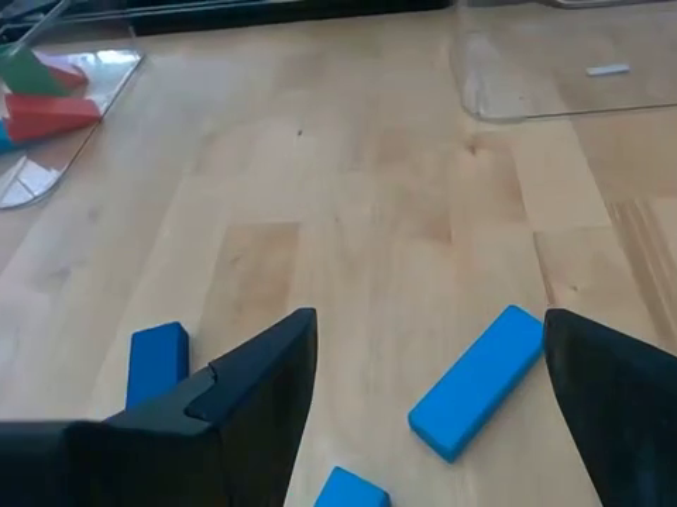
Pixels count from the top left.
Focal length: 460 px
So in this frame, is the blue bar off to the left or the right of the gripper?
right
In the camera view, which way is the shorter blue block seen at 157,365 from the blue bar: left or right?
left
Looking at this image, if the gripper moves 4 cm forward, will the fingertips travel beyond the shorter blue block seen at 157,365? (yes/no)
no
